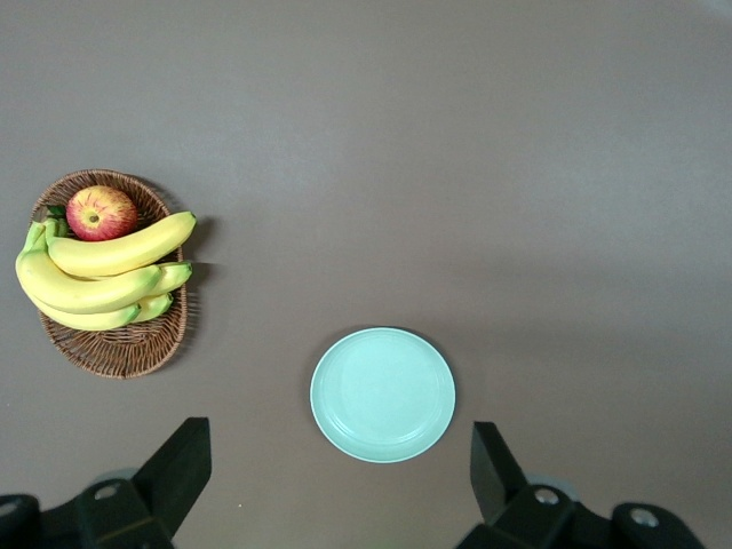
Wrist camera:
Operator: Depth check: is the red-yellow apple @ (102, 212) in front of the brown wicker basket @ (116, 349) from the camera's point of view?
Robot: yes
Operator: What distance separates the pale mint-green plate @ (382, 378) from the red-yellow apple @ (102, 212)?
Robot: ~418 millimeters
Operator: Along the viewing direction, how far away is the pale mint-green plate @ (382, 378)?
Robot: ~625 millimeters
